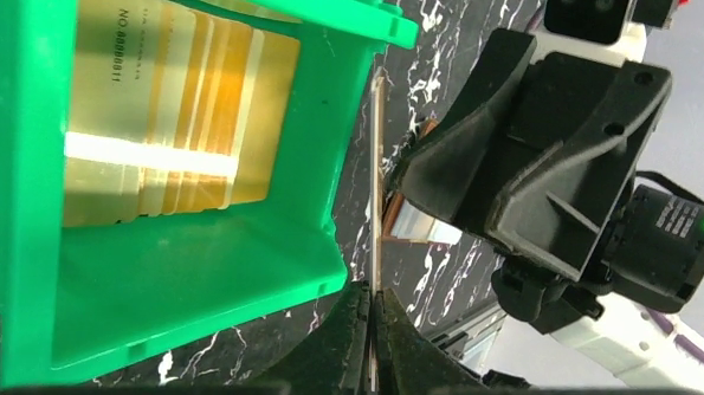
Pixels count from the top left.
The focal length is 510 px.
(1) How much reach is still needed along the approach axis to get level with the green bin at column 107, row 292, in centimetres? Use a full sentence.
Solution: The axial distance from the jaws to the green bin at column 107, row 292 is 0.9 centimetres.
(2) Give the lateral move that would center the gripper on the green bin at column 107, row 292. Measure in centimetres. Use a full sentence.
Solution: In the left-right direction, the green bin at column 107, row 292 is displaced from the claw by 8.6 centimetres left.
